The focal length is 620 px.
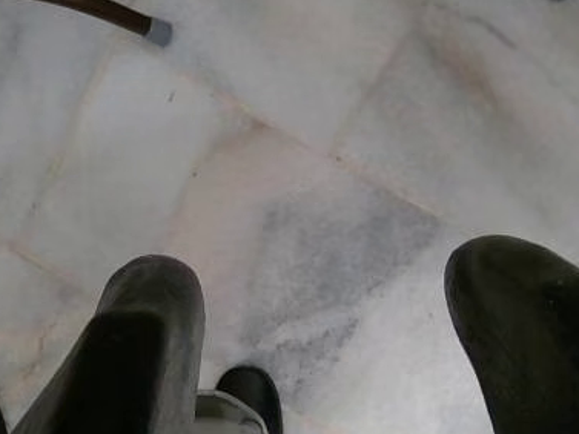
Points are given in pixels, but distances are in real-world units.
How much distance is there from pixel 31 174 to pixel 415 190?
1.369 ft

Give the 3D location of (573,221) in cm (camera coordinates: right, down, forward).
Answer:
(29.5, 0.6, 65.1)

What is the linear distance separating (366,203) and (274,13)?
234mm

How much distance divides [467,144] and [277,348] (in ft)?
0.964

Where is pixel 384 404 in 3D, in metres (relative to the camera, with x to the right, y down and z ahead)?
(0.098, 0.193, 0.622)

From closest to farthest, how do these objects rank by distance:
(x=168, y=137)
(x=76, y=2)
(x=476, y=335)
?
(x=476, y=335), (x=76, y=2), (x=168, y=137)

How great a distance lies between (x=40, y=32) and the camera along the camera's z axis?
2.292 ft

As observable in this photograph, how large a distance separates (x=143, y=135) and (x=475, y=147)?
0.355m

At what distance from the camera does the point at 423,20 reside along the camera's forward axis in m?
0.687

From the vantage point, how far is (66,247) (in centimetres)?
65.7

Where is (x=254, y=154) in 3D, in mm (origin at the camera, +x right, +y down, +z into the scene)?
(-38, -66, 667)

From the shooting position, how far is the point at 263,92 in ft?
2.225

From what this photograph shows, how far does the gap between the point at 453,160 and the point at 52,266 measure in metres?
0.443

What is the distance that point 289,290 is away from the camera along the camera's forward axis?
25.27 inches

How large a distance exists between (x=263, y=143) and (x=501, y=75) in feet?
0.862

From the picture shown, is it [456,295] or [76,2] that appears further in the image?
[76,2]

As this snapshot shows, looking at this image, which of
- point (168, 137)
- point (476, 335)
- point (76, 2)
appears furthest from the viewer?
point (168, 137)

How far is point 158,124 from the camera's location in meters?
0.676

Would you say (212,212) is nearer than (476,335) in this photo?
No

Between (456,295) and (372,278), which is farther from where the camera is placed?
(372,278)

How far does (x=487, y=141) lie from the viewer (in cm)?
66.4

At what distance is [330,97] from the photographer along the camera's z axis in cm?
67.5

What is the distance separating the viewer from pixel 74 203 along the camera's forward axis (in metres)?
0.665
